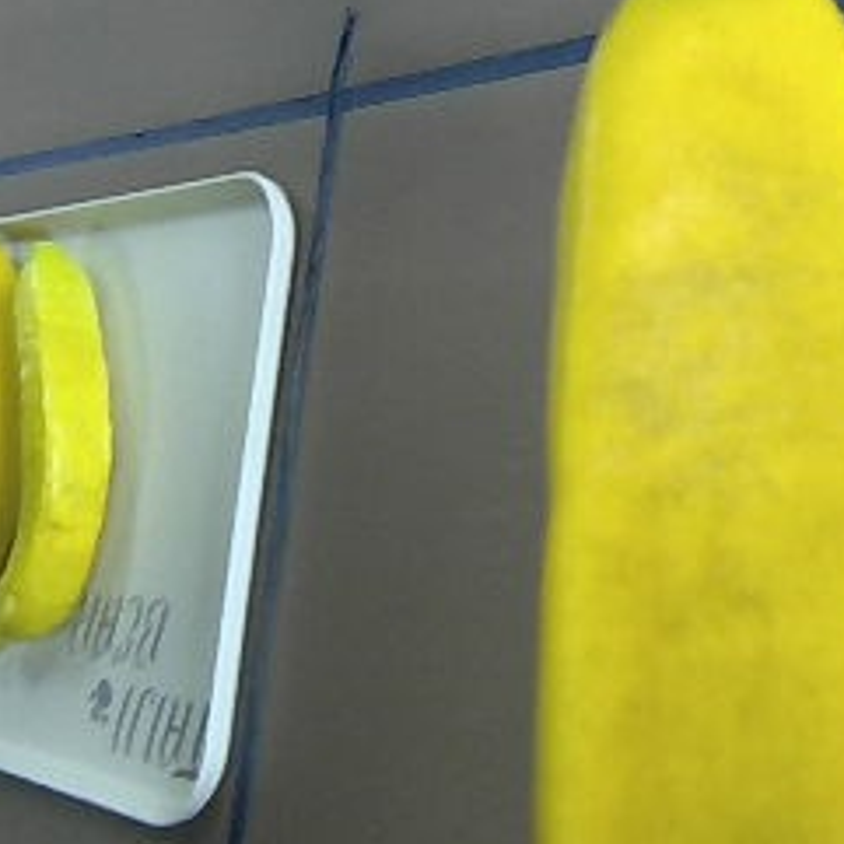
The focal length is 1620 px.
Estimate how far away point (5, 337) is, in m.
0.787
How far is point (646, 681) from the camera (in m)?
0.124
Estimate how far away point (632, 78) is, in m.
0.148
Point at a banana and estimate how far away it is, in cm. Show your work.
Pixel: (57, 313)
Opposite edges: (34, 640), (76, 264)
Span in the image = √((76 - 34)² + (640 - 264)²) = 378 px
Physical span ≈ 17.6 cm
Depth = focal length × physical span / span in the image = 1620 × 17.6 / 378 = 75.4 cm
